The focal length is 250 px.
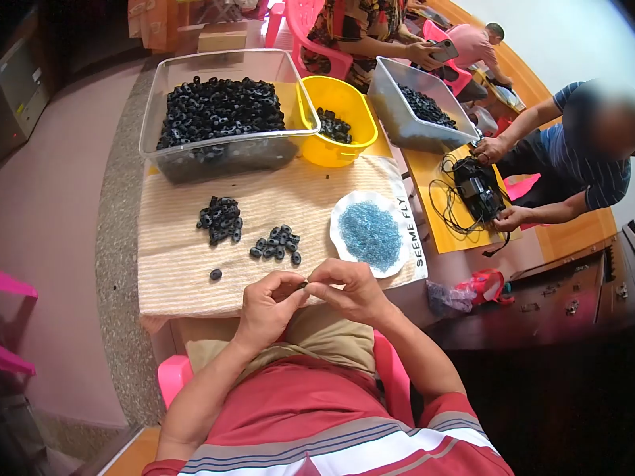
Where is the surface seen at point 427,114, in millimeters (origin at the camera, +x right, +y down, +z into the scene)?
(316, -361, 594)

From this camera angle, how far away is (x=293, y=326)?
1.671 feet

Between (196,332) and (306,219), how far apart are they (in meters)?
0.309

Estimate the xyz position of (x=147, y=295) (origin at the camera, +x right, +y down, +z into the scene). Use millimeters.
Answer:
(-295, 98, 338)

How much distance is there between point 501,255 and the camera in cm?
141.6

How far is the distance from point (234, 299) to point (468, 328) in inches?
47.18

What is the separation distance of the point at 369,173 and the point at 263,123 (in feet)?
0.894

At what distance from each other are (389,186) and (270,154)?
297 millimetres

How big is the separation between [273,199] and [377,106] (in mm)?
448

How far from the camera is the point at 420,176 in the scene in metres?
0.642

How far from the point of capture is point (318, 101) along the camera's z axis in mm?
578

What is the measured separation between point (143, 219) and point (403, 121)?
0.635 meters

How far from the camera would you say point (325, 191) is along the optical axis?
51.3 cm

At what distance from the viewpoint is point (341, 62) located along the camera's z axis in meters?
0.788

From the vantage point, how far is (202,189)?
1.362 ft

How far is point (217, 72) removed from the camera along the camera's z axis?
1184 millimetres

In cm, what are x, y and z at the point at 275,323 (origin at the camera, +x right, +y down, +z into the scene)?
(-5.7, 11.5, 31.3)

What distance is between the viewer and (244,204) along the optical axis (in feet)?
1.471

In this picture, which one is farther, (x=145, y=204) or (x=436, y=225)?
(x=436, y=225)
